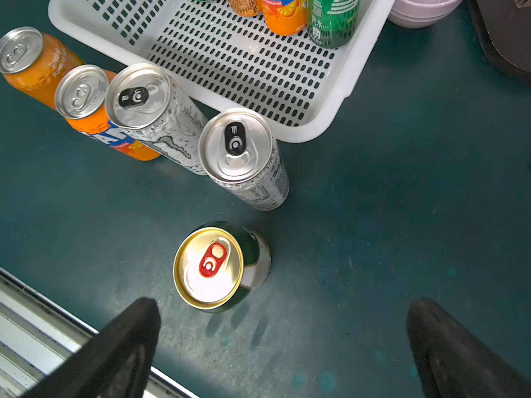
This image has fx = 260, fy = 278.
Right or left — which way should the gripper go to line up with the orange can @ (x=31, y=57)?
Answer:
Left
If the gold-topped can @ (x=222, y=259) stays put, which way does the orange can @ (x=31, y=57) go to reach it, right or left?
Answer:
Right
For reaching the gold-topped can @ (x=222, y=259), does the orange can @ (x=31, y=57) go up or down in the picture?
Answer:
Down
